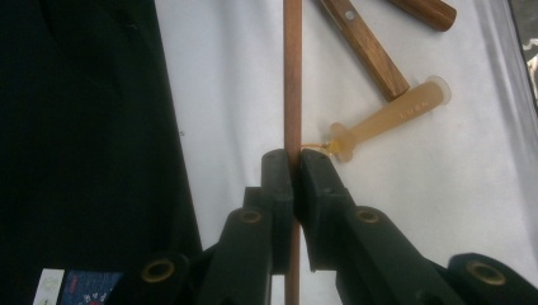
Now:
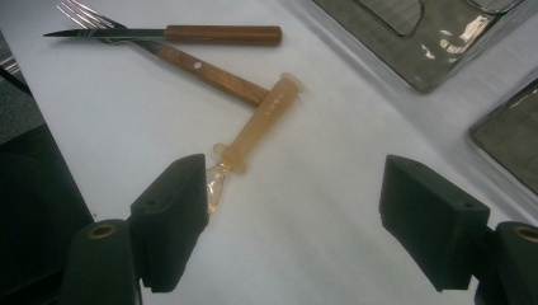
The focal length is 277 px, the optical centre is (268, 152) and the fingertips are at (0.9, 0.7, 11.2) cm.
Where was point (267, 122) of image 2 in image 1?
[394, 122]
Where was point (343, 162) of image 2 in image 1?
[439, 195]
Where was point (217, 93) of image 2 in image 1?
[353, 58]
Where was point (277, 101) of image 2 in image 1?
[418, 107]
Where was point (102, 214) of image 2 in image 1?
[189, 134]
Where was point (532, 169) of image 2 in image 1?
out of view
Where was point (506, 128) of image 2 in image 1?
out of view
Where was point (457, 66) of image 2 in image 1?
out of view
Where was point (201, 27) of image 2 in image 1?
out of view
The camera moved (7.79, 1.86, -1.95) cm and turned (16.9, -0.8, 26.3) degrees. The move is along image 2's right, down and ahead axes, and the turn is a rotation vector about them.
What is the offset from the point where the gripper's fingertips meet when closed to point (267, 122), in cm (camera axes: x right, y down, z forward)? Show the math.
In image 1: (394, 122)
Lens distortion: small
Corrected for the turn = (394, 122) rotated by (-16.9, 0.8, -26.3) degrees = (389, 148)
Disparity in x = 389 − 267 = 122 px
Pixels from centre = 389 − 268 = 121 px
Depth = (focal length × move right − pixels from centre × move ahead) / disparity = (277 × 7.79 − 121 × (-1.95)) / 122 = (2157.83 − (-235.95)) / 122 = 2393.78 / 122 = 19.6 cm
Right of the camera = (x − centre x) × depth / focal length = (267 − 268) × 19.6 / 277 = -0.1 cm
Down from the camera = (y − centre y) × depth / focal length = (122 − 152) × 19.6 / 277 = -2.1 cm
From the fingertips = (right, down, depth) − fingertips = (-0.1, -2.1, 19.6) − (0.9, 0.7, 11.2) = (-1.0, -2.8, 8.4) cm
Between the fingers? no
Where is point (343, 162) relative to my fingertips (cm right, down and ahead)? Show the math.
In image 1: (439, 195)
Lens distortion: small
Corrected for the turn = (439, 195) rotated by (-16.9, 0.8, -26.3) degrees = (473, 193)
Disparity in x = 473 − 343 = 130 px
Pixels from centre = 473 − 268 = 205 px
Depth = (focal length × move right − pixels from centre × move ahead) / disparity = (277 × 7.79 − 205 × (-1.95)) / 130 = (2157.83 − (-399.75)) / 130 = 2557.58 / 130 = 19.7 cm
Right of the camera = (x − centre x) × depth / focal length = (343 − 268) × 19.7 / 277 = 5.3 cm
Down from the camera = (y − centre y) × depth / focal length = (162 − 152) × 19.7 / 277 = 0.7 cm
From the fingertips = (right, down, depth) − fingertips = (5.3, 0.7, 19.7) − (0.9, 0.7, 11.2) = (4.4, 0.0, 8.5) cm
Between the fingers? no
